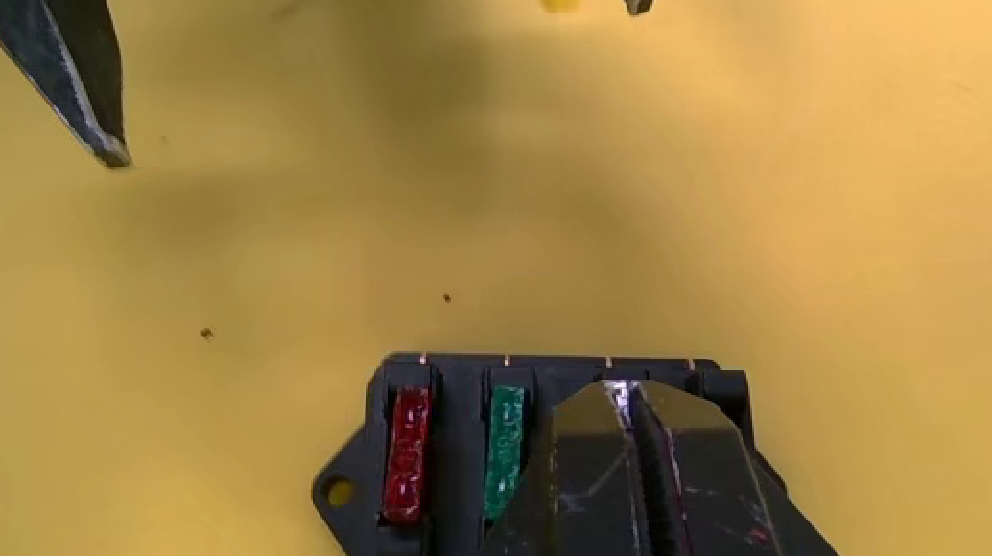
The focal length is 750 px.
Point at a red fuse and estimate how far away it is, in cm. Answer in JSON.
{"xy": [411, 413], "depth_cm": 13.4}
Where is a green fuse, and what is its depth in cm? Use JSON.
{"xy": [505, 399], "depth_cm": 13.6}
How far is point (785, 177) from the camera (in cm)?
18.2
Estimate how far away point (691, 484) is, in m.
0.070
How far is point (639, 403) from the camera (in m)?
0.087
